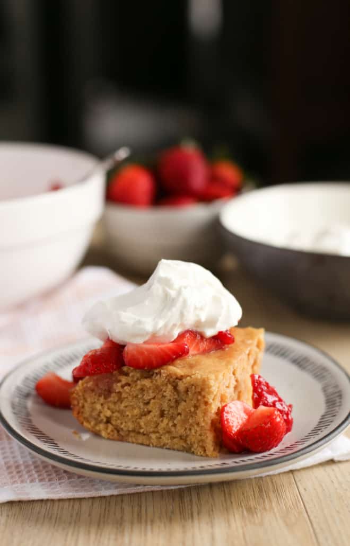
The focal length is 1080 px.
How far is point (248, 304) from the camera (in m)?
0.853
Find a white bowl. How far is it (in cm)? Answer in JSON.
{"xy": [163, 235], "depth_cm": 88.1}
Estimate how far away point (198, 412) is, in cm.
60.9
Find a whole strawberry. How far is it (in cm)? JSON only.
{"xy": [183, 170], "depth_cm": 90.8}
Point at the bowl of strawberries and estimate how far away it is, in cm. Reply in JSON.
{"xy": [168, 207], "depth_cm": 89.7}
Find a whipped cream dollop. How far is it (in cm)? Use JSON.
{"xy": [166, 307], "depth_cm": 62.0}
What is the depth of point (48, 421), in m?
0.641
